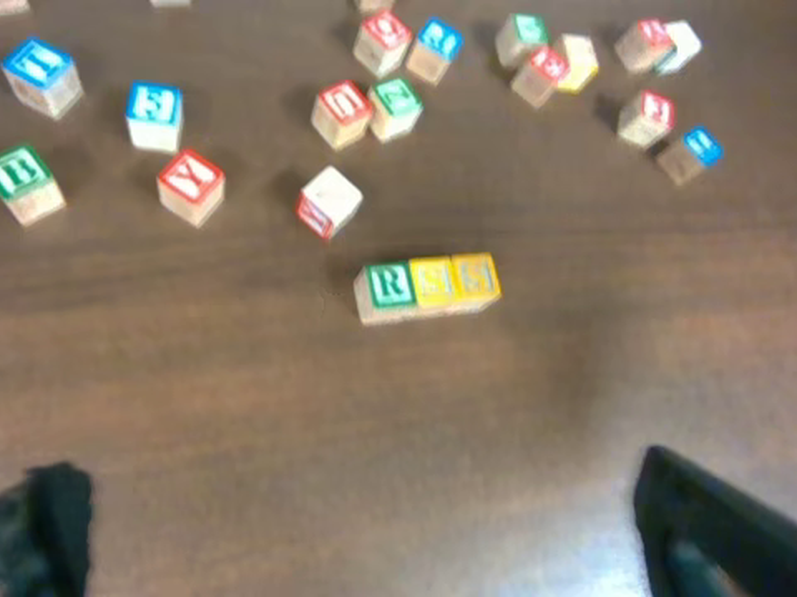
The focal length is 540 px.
(1) Estimate the green-lettered cube at <396, 100>'s real width, not how big it looks in the image.
Solution: approx. 1.4 in
(2) Is the blue-lettered cube at <155, 101> more than 2.4 in wide, edge to edge? (Y/N)
Solution: N
(3) What's the distance from my viewpoint to the yellow cube at <472, 266>?
Solution: approx. 14.4 in
